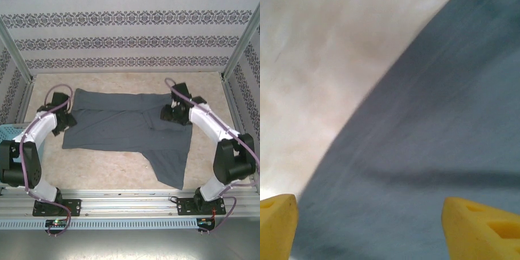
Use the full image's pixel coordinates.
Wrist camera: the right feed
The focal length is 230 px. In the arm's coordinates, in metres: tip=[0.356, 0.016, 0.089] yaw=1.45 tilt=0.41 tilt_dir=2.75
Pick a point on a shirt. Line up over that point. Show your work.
Shirt: pixel (463, 128)
Going straight down, the gripper lands at: (358, 164)
Offset right in the picture: about 0.080 m
Offset up in the picture: about 0.027 m
Picture right, in the arm's axes = (cos(yaw), sin(yaw)) = (cos(1.45), sin(1.45)) = (0.121, 0.993)
Picture up, in the arm's axes = (-sin(yaw), cos(yaw)) = (-0.993, 0.121)
Move = offset right * picture right + offset up * picture up = 0.080 * (0.121, 0.993) + 0.027 * (-0.993, 0.121) = (-0.017, 0.083) m
Goal = tip + move = (0.356, 0.016) + (-0.017, 0.083) = (0.339, 0.099) m
Distance to move = sqrt((-0.017)^2 + 0.083^2) = 0.085 m
Lined up to begin with (within 0.02 m)? 0.085 >= 0.02, so no
